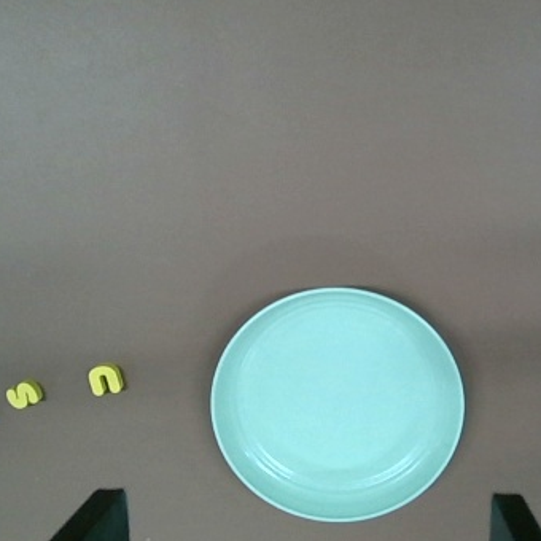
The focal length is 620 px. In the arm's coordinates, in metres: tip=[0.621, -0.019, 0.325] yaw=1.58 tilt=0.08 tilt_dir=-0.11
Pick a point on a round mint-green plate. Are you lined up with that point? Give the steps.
Round mint-green plate: pixel (339, 395)
Spot straight below the gripper: (341, 277)
Gap right in the image ≈ -0.003 m
Gap up in the image ≈ -0.097 m
Image right, in the arm's axes = (cos(yaw), sin(yaw)) = (cos(1.58), sin(1.58)) = (-0.009, 1.000)
Image up, in the arm's axes = (-sin(yaw), cos(yaw)) = (-1.000, -0.009)
Move = gap right × image right + gap up × image up = -0.003 × (-0.009, 1.000) + (-0.097) × (-1.000, -0.009) = (0.097, -0.002) m
Goal = tip + move = (0.621, -0.019) + (0.097, -0.002) = (0.718, -0.021) m
Distance to move = √(0.097² + (-0.002)²) = 0.097 m
Lined up (within 0.02 m)? 0.097 ≥ 0.02, so no
